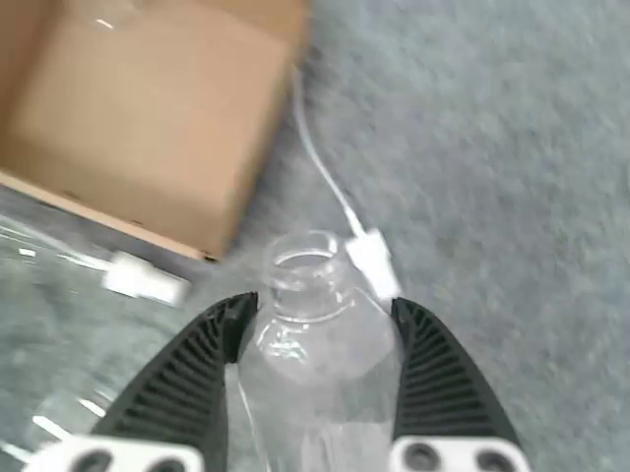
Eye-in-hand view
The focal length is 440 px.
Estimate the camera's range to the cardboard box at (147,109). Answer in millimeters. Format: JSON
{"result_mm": 282}
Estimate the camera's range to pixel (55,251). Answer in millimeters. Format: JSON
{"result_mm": 265}
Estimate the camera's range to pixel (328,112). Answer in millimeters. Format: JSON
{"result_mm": 291}
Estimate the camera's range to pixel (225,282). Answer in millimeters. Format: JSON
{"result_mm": 274}
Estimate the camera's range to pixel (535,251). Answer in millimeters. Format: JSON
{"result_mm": 286}
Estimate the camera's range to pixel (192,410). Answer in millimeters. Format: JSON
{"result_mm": 89}
